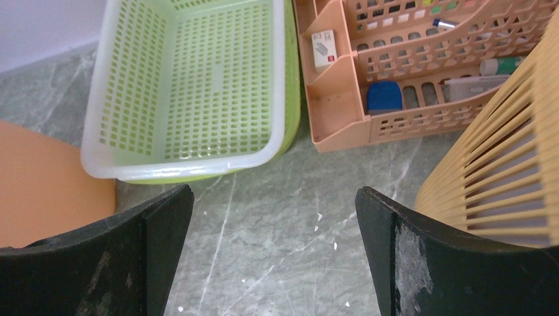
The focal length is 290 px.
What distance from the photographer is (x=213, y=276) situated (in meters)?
0.386

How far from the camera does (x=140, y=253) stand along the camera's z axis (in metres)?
0.096

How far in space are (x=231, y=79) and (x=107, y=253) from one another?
40.0 cm

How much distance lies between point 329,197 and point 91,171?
11.69 inches

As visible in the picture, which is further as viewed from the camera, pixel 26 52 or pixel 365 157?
pixel 26 52

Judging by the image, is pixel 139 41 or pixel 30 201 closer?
pixel 30 201

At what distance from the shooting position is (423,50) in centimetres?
32.9

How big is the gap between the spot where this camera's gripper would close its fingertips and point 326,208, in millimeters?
236

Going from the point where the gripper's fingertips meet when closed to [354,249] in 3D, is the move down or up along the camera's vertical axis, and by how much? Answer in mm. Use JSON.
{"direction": "down", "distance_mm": 95}

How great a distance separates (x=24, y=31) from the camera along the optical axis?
1.756 feet

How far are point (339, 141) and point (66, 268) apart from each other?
0.310m

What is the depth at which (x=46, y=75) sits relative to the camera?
575 mm

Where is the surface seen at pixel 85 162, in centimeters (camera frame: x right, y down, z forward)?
(-24.5, 0.8, 34.8)

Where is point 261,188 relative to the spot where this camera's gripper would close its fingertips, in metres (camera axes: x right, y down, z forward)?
(-0.027, 0.026, 0.252)

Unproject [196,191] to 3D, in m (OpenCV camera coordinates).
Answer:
(-0.131, 0.051, 0.425)

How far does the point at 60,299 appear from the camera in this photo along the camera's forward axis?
0.208 feet

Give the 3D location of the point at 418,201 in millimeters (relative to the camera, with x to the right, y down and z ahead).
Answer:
(157, 52, 334)

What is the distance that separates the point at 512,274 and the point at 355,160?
33.4cm

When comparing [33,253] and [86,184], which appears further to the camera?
[86,184]

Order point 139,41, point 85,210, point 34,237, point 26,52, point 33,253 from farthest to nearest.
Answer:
point 26,52 > point 139,41 > point 85,210 > point 34,237 > point 33,253

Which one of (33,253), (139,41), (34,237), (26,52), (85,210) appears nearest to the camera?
(33,253)

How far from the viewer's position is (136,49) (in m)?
0.436

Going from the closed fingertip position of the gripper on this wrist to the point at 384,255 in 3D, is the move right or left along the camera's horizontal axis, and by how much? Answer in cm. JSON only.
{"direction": "right", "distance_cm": 4.3}

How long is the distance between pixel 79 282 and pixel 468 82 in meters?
0.415

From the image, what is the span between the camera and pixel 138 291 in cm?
9.4

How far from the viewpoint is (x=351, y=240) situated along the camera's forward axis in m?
0.354

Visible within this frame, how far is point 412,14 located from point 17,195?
531 millimetres
